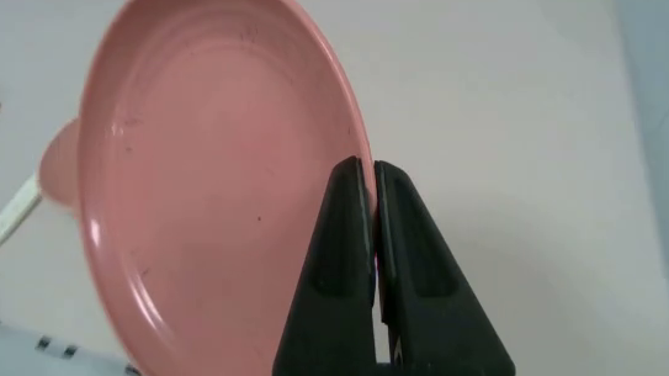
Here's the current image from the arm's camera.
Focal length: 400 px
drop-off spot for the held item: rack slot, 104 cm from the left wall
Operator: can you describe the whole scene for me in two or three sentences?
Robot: a black two-fingered gripper is holding a pink plate by its rim over a pale, whitish surface. behind the plate on the left there's a smaller pink rounded thing next to a thin white stick-like piece. a white strip with dark marks shows in the bottom left corner.
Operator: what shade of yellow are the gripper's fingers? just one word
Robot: black
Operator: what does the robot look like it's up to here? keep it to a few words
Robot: moving a pink plate
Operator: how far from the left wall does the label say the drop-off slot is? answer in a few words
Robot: 104 cm
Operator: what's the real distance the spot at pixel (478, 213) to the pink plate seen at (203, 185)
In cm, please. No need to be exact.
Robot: 30 cm
